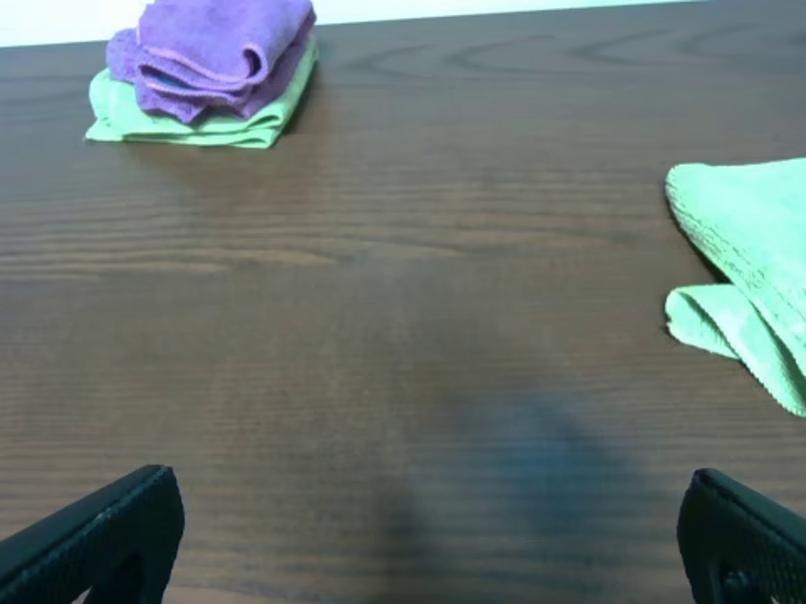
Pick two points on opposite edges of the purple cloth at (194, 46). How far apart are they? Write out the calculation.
Physical size ≈ 9.5 cm
Edges: (141, 46), (287, 46)
Apparent size = 287 - 141 = 146 px
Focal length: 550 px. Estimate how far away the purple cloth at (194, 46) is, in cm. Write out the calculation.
Distance = focal length · physical size / apparent size = 550 · 9.5 / 146 = 35.8 cm
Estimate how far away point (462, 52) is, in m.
0.49
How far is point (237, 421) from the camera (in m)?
0.25
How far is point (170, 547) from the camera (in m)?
0.09
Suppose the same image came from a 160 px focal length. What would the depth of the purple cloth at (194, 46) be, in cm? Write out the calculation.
Distance = focal length · physical size / apparent size = 160 · 9.5 / 146 = 10.4 cm
